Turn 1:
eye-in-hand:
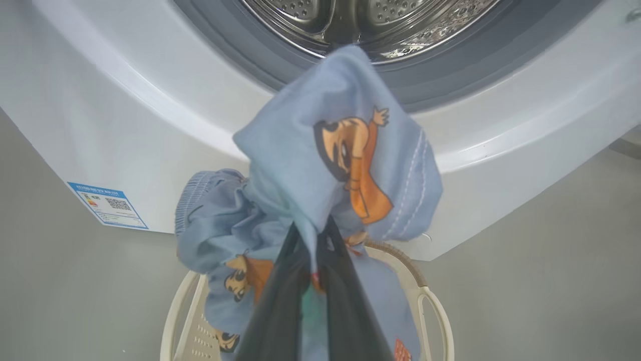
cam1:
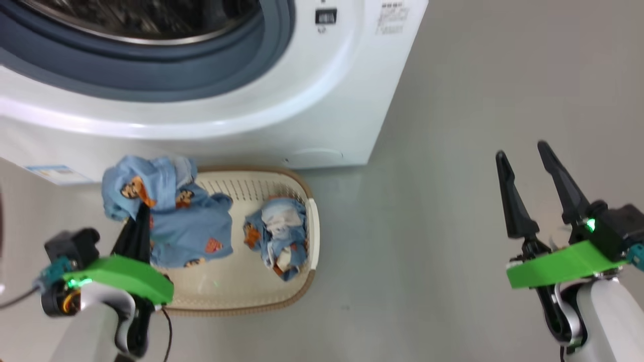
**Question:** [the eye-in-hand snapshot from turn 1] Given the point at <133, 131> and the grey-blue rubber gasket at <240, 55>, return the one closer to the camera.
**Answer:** The grey-blue rubber gasket at <240, 55>.

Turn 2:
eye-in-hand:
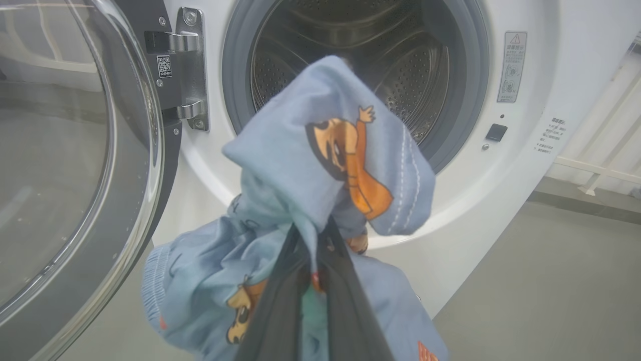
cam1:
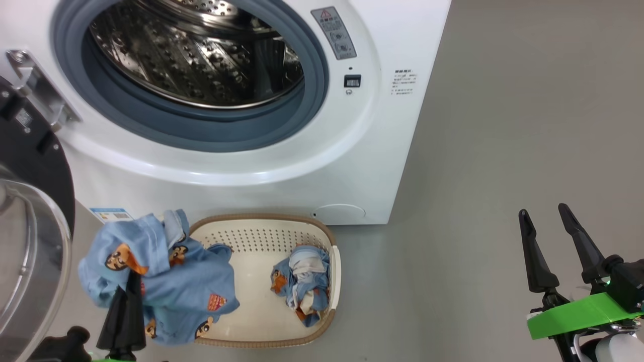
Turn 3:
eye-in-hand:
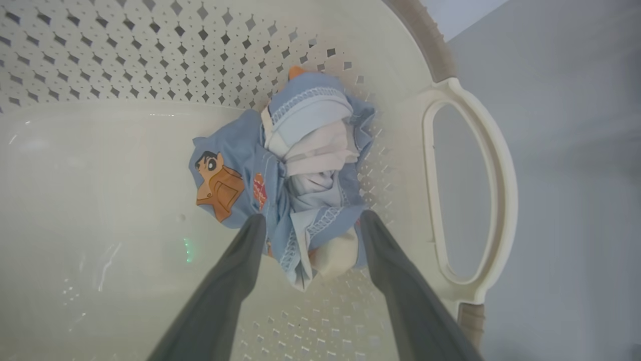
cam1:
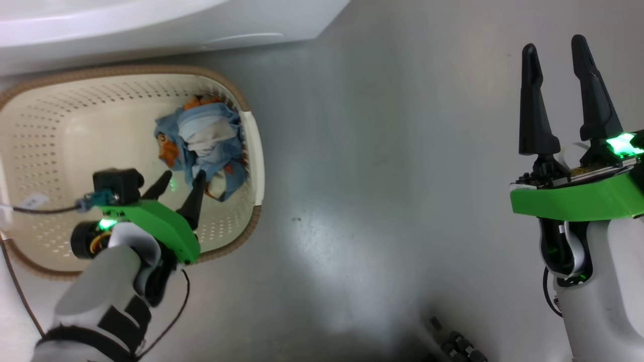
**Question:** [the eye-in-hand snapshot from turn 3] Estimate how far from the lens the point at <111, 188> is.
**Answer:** 17.5 cm.

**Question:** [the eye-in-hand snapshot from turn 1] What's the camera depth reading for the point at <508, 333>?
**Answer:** 44.5 cm.

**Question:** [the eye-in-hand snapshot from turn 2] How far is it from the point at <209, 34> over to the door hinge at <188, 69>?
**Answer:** 4.5 cm.

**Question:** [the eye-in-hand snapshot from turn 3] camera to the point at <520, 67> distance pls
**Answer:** 38.8 cm.

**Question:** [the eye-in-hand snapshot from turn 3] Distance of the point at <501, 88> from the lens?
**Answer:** 36.1 cm.

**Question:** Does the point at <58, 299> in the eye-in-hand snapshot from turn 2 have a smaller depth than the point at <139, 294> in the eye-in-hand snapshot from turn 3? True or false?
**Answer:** True.

